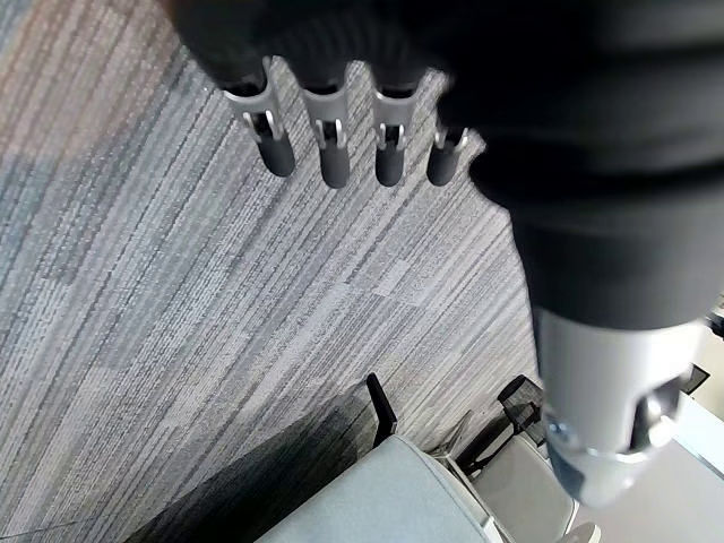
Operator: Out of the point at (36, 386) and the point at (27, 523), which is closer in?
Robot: The point at (36, 386)
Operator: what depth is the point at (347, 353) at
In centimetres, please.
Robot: 63.0 centimetres
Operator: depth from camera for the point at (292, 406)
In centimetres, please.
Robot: 62.8 centimetres
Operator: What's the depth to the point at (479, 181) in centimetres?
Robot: 6.5 centimetres
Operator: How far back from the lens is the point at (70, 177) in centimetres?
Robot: 25.9 centimetres
